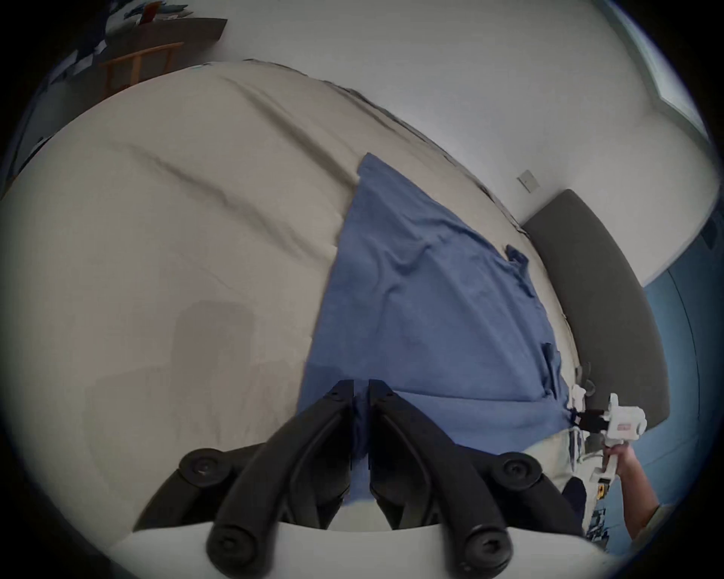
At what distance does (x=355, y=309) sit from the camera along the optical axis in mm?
168

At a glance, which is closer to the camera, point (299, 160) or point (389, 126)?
point (299, 160)

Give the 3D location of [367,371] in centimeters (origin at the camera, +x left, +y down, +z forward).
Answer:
(-0.3, 5.8, 14.7)

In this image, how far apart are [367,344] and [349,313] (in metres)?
0.027

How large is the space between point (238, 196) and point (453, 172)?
82.9 centimetres

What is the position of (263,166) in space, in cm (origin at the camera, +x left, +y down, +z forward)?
(11.4, -14.4, 20.4)

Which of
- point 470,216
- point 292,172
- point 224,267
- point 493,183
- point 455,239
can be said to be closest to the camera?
point 224,267

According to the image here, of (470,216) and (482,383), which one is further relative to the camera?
(470,216)

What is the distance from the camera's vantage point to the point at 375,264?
205 mm

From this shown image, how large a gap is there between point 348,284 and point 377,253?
5.3cm

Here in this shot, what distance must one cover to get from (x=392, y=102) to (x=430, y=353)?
1162mm

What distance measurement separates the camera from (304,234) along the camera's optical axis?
0.187 m

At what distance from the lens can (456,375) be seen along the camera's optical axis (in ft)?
0.622

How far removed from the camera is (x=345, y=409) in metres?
0.081

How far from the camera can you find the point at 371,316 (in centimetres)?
17.2

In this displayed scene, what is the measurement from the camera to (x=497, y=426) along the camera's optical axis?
0.177m

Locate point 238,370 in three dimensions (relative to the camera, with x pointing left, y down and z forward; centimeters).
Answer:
(7.5, 4.9, 11.0)

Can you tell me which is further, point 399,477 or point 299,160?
point 299,160

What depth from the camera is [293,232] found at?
182 mm

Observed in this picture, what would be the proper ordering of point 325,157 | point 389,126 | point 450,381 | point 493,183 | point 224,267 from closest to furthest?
point 224,267
point 450,381
point 325,157
point 389,126
point 493,183

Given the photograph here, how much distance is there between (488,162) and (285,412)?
1421 millimetres

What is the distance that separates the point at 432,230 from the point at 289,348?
10.20 inches

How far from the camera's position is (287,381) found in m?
0.122
